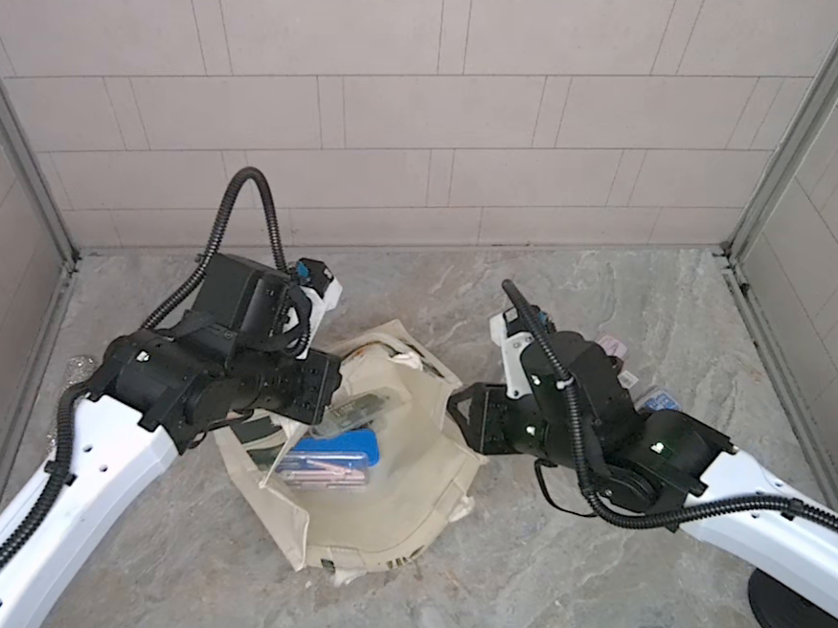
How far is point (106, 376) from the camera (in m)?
0.48
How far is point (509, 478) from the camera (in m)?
0.95
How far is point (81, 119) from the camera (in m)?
1.05
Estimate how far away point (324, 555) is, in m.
0.75
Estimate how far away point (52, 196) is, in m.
1.14
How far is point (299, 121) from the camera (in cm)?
106.0
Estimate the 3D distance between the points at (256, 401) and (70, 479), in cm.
17.9
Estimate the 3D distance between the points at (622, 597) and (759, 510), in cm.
42.0
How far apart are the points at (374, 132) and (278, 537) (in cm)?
61.8
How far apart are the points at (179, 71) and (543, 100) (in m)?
0.53
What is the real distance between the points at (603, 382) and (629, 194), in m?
0.72
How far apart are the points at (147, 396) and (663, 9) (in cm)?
83.4
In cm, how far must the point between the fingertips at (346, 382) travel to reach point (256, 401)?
15.3
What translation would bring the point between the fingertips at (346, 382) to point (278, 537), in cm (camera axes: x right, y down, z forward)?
-7.5, 17.2, 3.5
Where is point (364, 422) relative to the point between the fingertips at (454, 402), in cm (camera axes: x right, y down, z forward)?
-10.0, 5.2, 18.7
